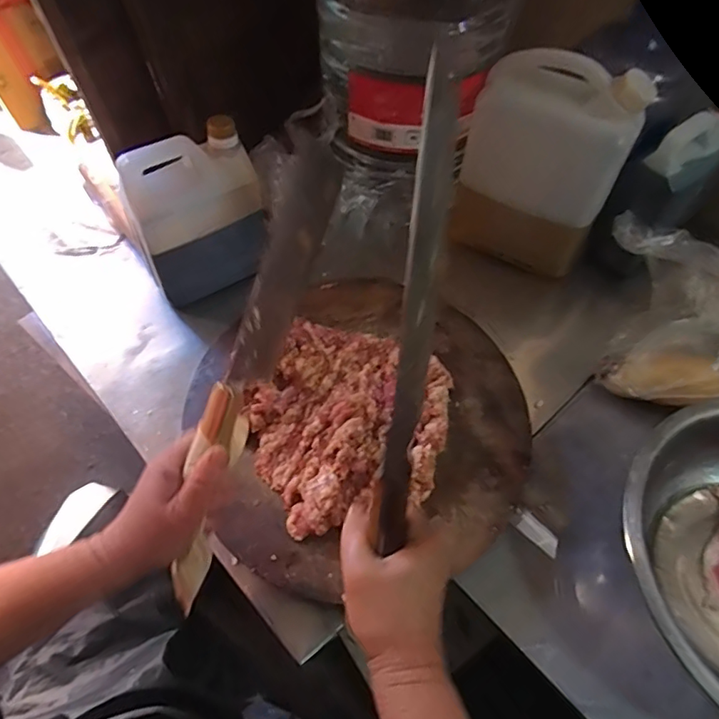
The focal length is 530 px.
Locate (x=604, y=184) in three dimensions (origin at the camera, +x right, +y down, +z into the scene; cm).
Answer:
(31.2, -22.3, 67.3)

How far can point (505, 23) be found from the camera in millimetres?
668

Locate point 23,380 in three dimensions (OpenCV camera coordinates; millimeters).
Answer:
(-798, 50, 1258)

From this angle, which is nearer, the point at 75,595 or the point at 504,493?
the point at 75,595

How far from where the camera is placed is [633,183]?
769 mm

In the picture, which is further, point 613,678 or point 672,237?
point 672,237

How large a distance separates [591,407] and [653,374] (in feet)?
0.275

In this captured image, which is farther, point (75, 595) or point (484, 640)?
point (484, 640)

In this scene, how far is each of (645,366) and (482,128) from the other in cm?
37.2

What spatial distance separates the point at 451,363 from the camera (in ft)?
2.134

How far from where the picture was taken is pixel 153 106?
73.3 centimetres

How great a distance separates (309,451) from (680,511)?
0.433 metres

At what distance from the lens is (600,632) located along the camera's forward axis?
21.35 inches

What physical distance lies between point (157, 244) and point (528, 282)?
1.773 ft

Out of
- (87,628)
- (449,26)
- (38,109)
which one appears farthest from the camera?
(38,109)

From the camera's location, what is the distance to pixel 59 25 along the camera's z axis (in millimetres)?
616

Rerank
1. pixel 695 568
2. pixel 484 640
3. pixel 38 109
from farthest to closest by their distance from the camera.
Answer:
pixel 38 109
pixel 484 640
pixel 695 568

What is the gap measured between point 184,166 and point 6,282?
1135 mm

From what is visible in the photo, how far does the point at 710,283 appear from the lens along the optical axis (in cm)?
68.0

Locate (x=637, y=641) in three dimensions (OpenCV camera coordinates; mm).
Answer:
(281, 286, 536)

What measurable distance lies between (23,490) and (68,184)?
2.793ft

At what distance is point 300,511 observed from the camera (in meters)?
0.516

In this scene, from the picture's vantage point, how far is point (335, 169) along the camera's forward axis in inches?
14.86
